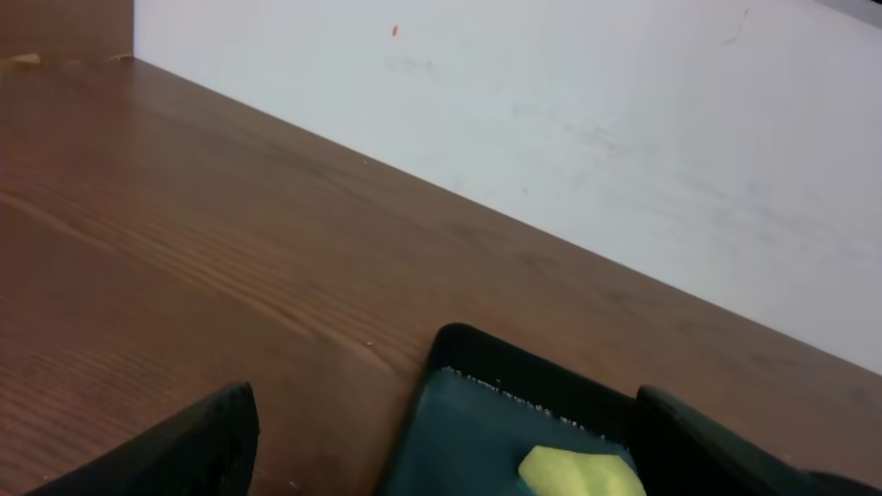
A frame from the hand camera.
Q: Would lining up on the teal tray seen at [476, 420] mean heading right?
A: yes
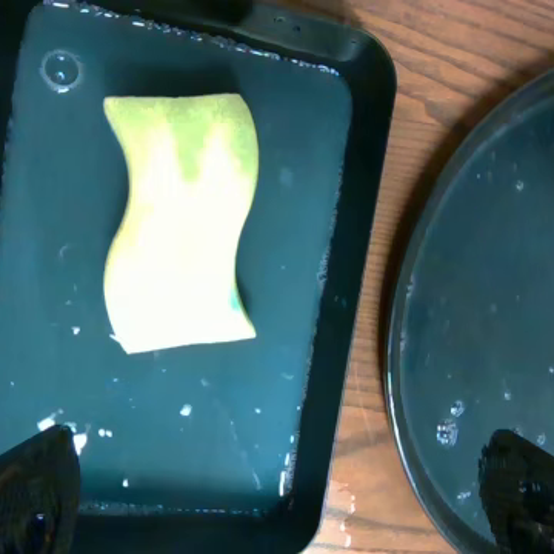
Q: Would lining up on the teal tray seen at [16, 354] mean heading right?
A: no
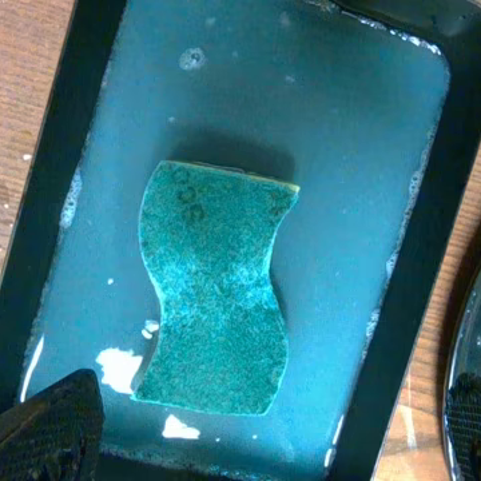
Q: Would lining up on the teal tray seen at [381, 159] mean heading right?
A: yes
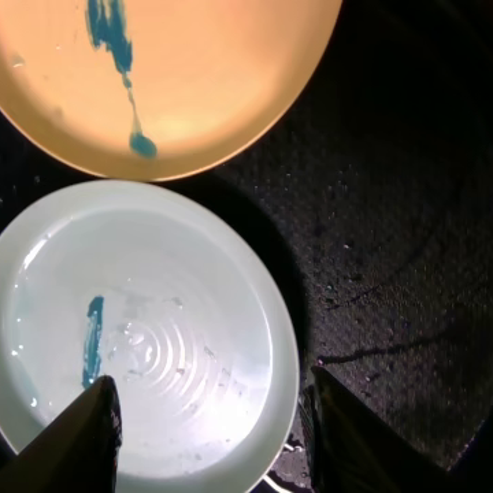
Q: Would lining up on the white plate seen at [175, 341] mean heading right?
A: no
